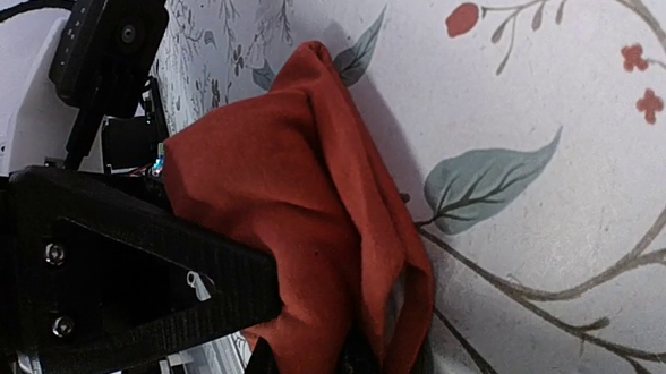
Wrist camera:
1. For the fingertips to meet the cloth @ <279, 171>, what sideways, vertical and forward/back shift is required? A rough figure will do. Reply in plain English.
Shift 1cm to the left, 4cm up and 2cm forward.
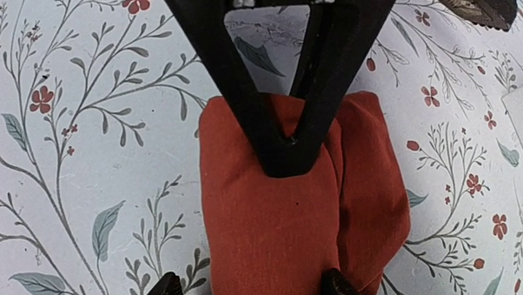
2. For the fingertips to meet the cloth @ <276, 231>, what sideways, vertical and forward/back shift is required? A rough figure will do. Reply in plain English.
Shift 1cm to the right, 2cm up and 1cm forward.
